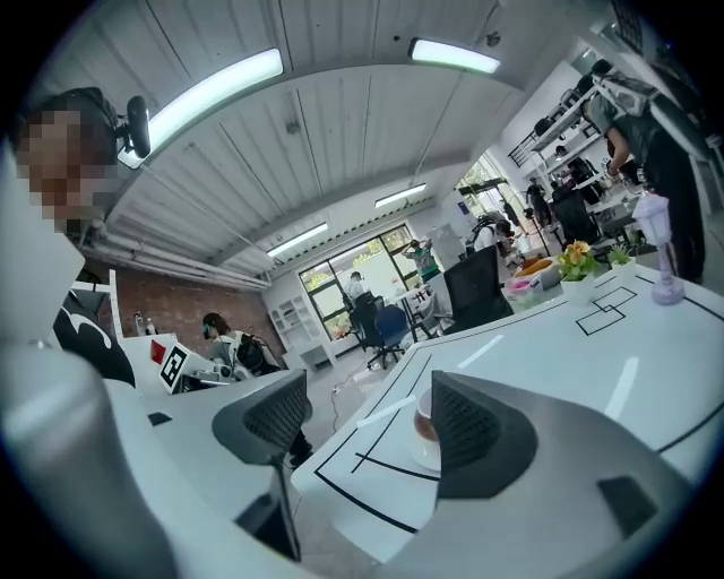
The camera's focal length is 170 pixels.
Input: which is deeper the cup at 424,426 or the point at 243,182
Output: the point at 243,182
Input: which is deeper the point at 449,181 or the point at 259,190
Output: the point at 449,181
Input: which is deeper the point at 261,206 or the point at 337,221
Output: the point at 337,221
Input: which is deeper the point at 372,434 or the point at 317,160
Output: the point at 317,160
